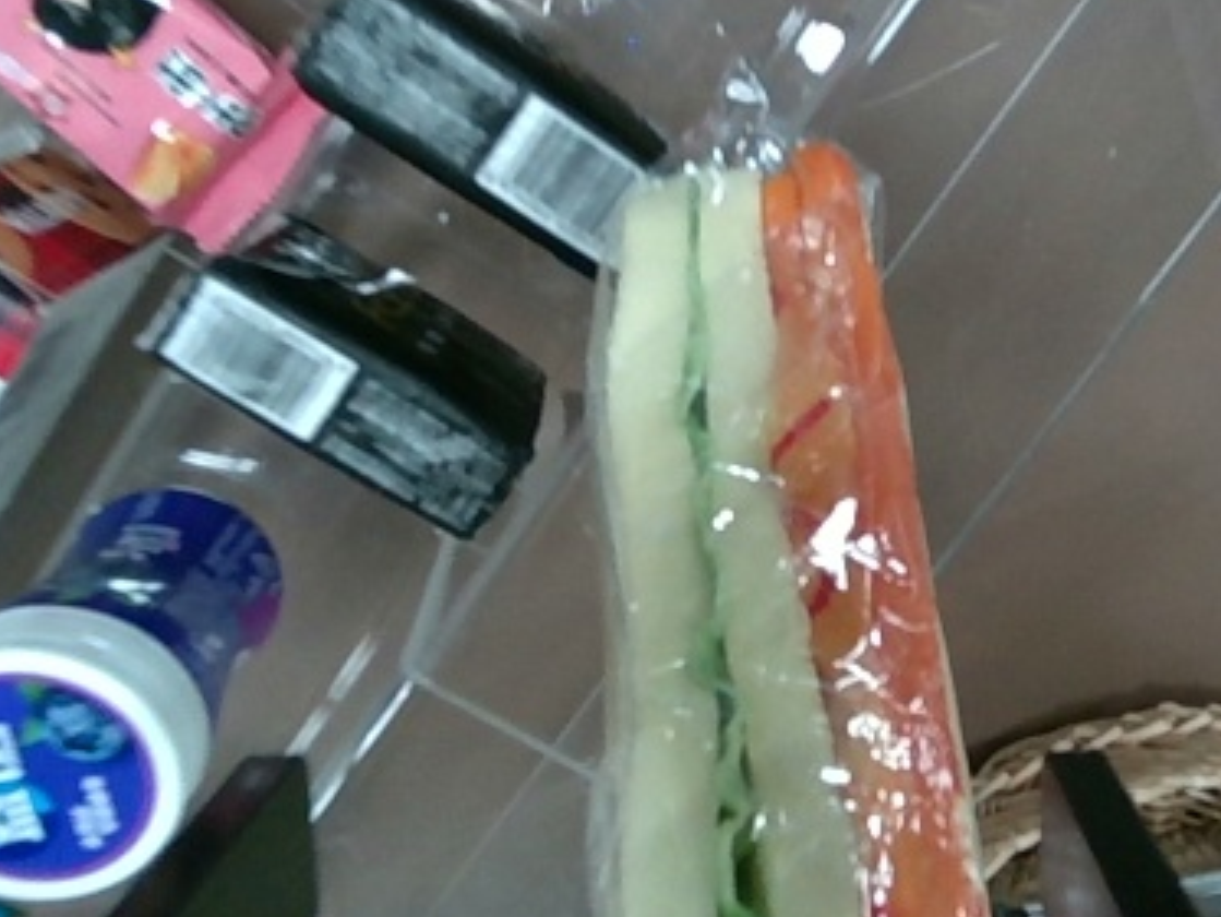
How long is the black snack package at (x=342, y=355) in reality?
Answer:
approx. 2.8in
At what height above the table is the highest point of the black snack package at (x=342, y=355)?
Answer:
approx. 5.7in
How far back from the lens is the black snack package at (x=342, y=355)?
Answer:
approx. 9.7in
